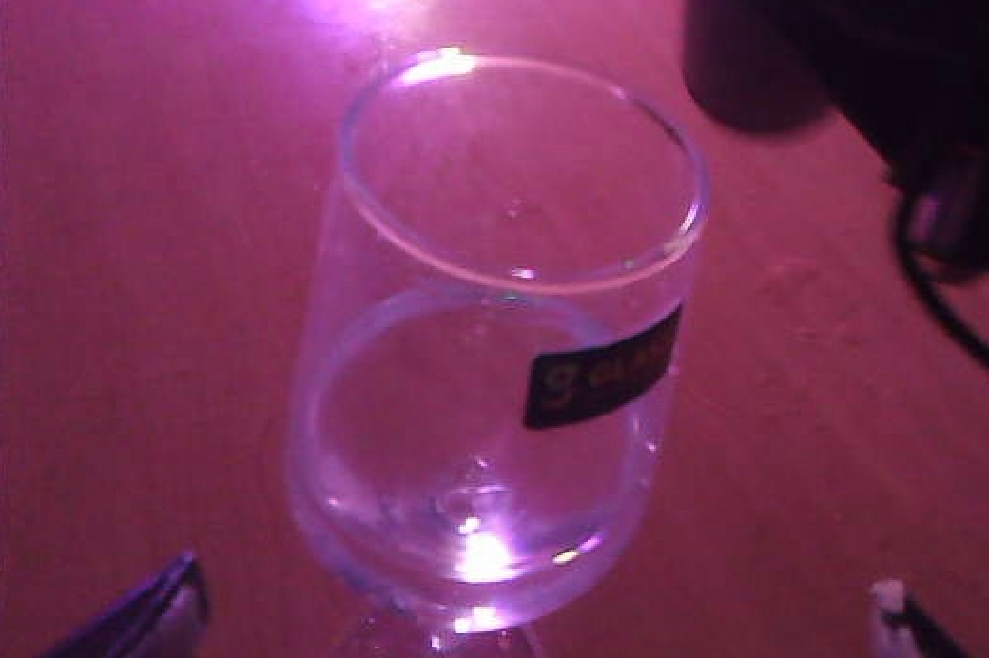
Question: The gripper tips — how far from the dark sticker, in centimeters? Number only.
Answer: 3.5

